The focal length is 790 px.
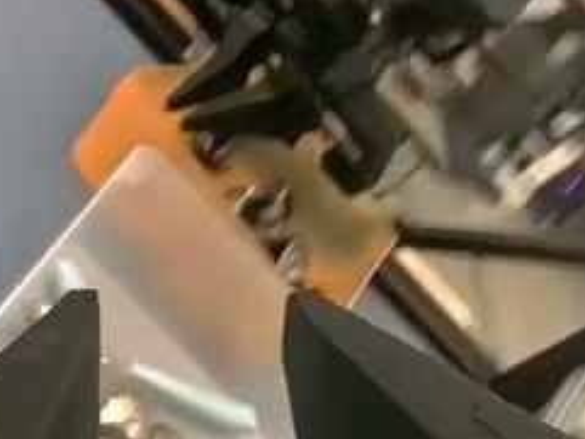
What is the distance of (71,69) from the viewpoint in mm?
528

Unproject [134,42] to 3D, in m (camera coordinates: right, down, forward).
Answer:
(-0.134, -0.152, 0.656)

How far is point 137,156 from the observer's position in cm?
38.9

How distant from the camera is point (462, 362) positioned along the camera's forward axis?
0.78m

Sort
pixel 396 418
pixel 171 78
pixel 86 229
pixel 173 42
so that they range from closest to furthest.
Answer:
pixel 396 418 → pixel 86 229 → pixel 171 78 → pixel 173 42

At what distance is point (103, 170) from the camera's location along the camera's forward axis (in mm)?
454

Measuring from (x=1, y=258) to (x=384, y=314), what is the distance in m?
0.43

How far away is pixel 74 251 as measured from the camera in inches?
15.66

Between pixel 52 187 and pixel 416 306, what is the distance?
0.44 m

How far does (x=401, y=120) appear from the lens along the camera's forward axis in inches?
19.90

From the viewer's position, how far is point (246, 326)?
17.14 inches

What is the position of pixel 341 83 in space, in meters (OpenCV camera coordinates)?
(0.027, -0.082, 0.487)

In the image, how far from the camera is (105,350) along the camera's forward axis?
0.37m

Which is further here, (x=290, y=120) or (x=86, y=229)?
(x=290, y=120)

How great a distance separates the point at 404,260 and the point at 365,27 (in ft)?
1.09

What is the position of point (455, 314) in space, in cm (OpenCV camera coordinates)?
(15.1, 9.1, 81.5)

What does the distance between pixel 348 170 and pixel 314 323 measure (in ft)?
1.39

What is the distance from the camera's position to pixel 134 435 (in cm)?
35.1

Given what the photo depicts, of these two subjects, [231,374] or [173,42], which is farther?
[173,42]

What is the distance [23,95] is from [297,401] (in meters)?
0.40

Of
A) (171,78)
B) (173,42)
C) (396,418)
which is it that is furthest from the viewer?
(173,42)

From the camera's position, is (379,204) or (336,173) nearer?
(336,173)
